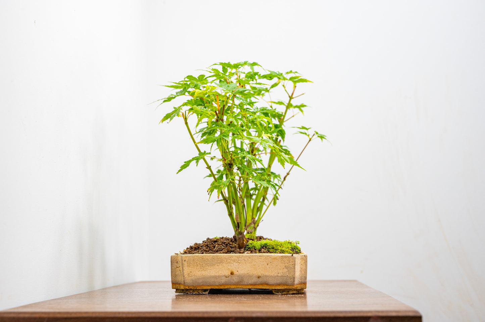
**Question:** What distance separates the pot rim from the camera? Use centimetres. Format: JSON
**Answer:** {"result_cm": 79.1}

**Question:** What's the depth of the spot at pixel <455, 257> in this frame? Use centimetres. Format: JSON
**Answer:** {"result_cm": 115.3}

**Question:** How far does the camera sit from the japanese maple bonsai? Use centimetres. Format: JSON
**Answer:** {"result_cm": 76.6}

